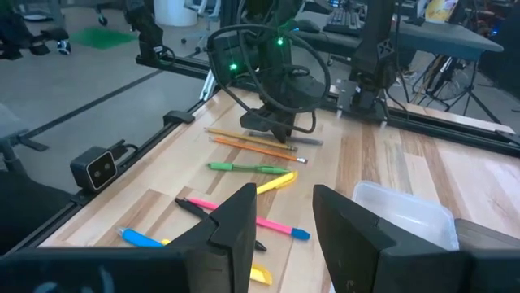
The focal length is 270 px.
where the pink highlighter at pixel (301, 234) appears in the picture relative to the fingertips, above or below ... below
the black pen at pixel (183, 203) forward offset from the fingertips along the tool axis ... 22.1 centimeters
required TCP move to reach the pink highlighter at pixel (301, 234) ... right 4.1 centimeters, down 17.2 centimeters and forward 18.8 centimeters
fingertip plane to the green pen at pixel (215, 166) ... 30.1 centimeters
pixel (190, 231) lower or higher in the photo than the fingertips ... lower
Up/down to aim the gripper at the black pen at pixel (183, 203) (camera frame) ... down
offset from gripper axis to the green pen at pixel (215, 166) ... left 8.6 centimeters and down 12.5 centimeters
